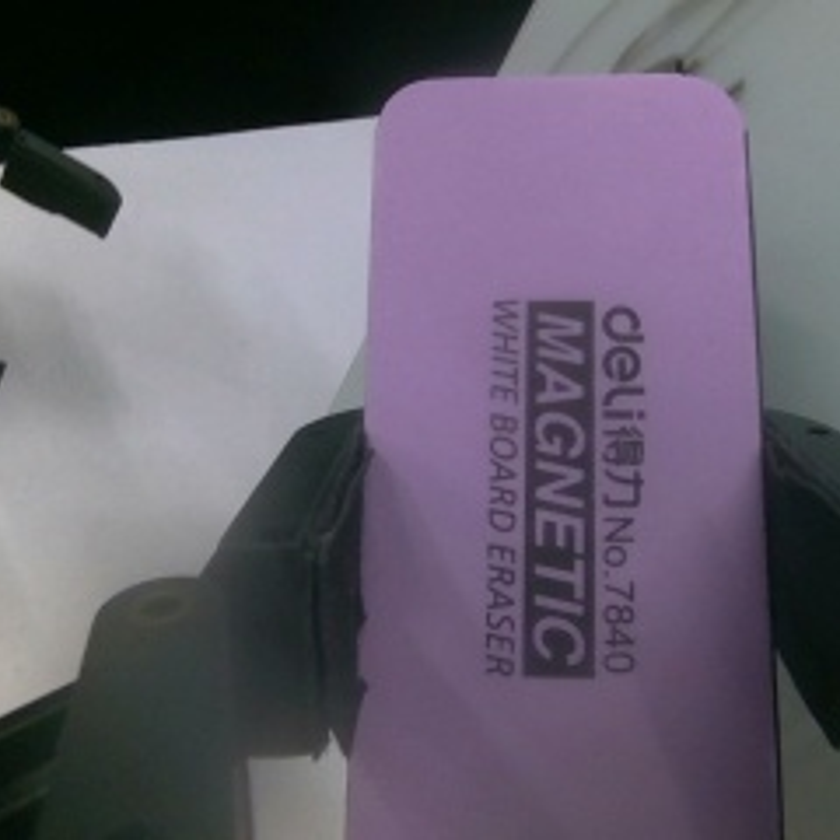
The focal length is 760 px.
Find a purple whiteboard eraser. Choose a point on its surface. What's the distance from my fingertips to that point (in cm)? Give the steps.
Where the fingertips would meet: pixel (548, 463), depth ≈ 11.2 cm
Purple whiteboard eraser: pixel (565, 722), depth ≈ 7.7 cm
Ahead = object depth − fingertip depth = 7.7 − 11.2 = -3.5 cm
Right of the fingertips ≈ -0.1 cm
Down from the fingertips ≈ 2.4 cm
Straight-line distance = √(ahead² + right² + down²) = √((-3.5)² + (-0.1)² + 2.4²) = 4.2 cm
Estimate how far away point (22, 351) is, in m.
0.32
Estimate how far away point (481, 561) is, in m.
0.08
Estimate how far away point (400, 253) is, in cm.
8.6
